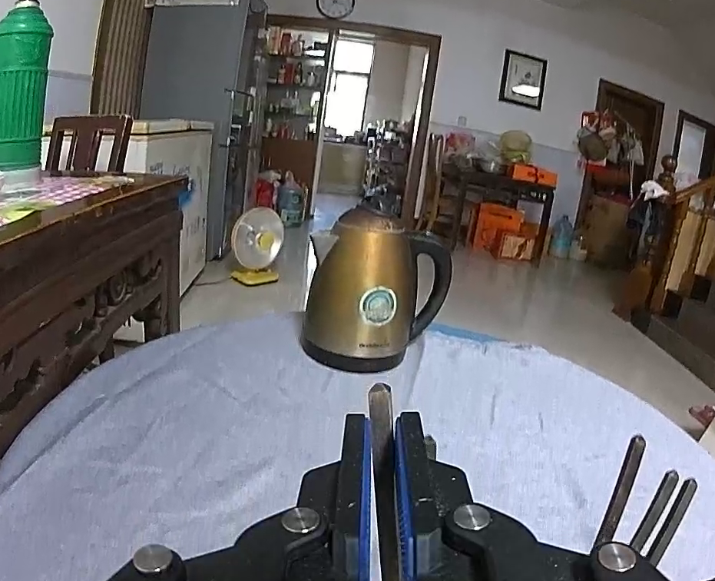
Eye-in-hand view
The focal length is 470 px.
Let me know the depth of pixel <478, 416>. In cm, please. 57 centimetres
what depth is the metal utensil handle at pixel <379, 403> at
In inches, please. 5 inches
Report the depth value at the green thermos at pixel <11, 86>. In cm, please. 57 centimetres
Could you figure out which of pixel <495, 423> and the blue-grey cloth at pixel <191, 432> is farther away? Pixel <495, 423>
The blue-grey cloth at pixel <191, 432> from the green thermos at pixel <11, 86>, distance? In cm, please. 64 centimetres
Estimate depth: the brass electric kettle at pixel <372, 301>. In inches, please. 24 inches
